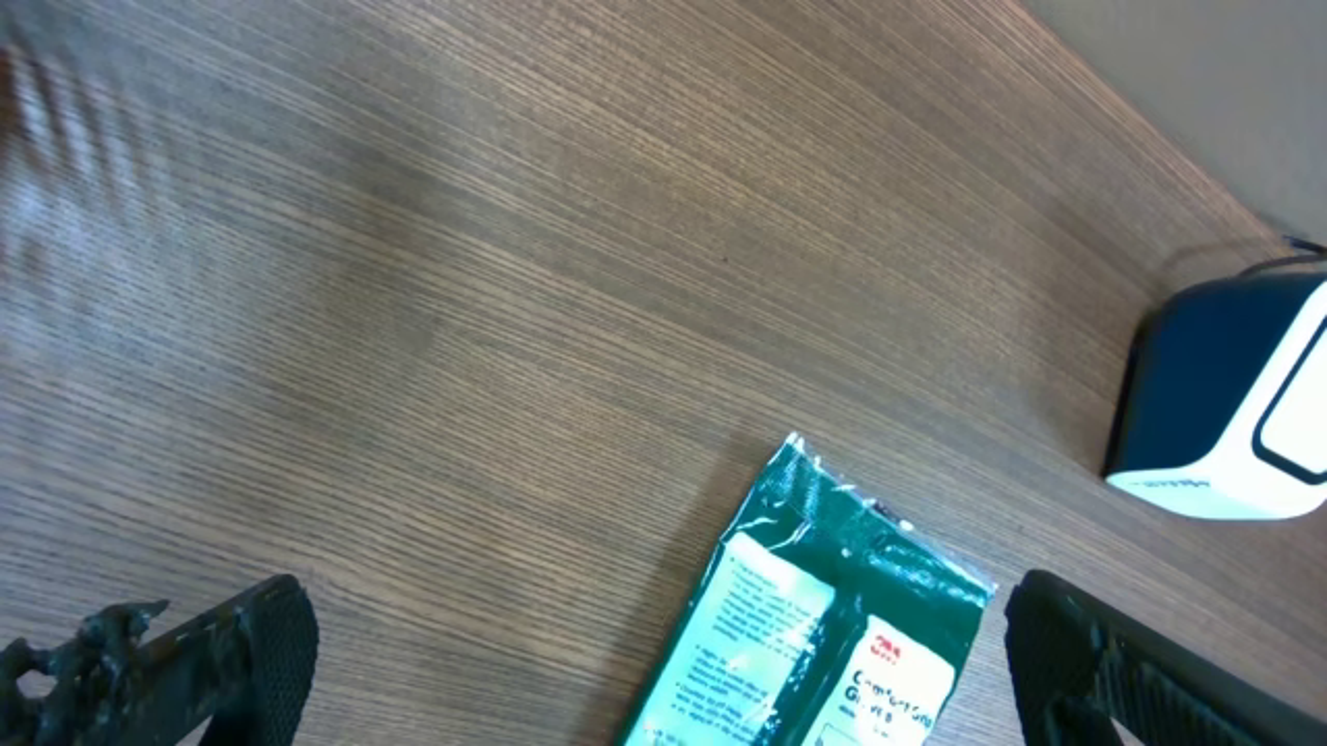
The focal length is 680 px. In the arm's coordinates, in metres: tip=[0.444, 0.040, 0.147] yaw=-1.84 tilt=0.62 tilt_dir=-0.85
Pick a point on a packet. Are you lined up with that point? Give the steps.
Packet: at (832, 614)
Going straight down, the gripper lands at: (500, 490)
Gap right in the image: about 0.134 m
Gap up in the image: about -0.054 m
Image right, in the arm's axes = (cos(yaw), sin(yaw)) = (cos(-1.84), sin(-1.84)) = (-0.266, -0.964)
Image up, in the arm's axes = (-sin(yaw), cos(yaw)) = (0.964, -0.266)
Move = gap right * image right + gap up * image up = 0.134 * (-0.266, -0.964) + (-0.054) * (0.964, -0.266) = (-0.088, -0.115) m
Target = tip + move = (0.444, 0.040) + (-0.088, -0.115) = (0.356, -0.075) m
Length of the move = sqrt((-0.088)^2 + (-0.115)^2) = 0.145 m
Lined up (within 0.02 m)? 0.145 >= 0.02, so no
